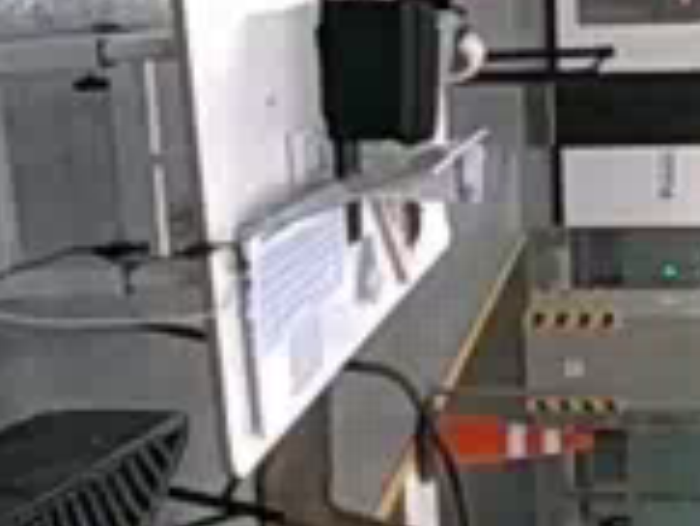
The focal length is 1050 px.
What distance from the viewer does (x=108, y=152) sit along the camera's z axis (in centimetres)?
236.6

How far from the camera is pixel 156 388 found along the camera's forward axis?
2578 mm

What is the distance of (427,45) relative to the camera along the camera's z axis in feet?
4.783

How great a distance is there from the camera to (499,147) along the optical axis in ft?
27.299

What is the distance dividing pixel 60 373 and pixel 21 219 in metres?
0.324

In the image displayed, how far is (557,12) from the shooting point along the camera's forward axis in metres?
10.061

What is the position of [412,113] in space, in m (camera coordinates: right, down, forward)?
(0.091, -0.211, 1.468)

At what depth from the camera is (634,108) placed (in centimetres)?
1000.6

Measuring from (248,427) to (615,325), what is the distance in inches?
285.32

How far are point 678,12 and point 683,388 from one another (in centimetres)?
389.5

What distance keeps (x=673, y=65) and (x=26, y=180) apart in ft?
28.807

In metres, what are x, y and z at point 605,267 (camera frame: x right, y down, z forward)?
(2.574, 0.055, 10.301)

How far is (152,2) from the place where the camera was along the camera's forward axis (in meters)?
2.556

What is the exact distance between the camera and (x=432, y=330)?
235.79 inches

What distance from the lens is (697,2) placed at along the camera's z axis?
9.636 meters

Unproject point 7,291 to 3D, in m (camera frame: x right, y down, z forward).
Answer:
(-0.394, 0.029, 1.345)

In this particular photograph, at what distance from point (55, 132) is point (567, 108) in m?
8.598
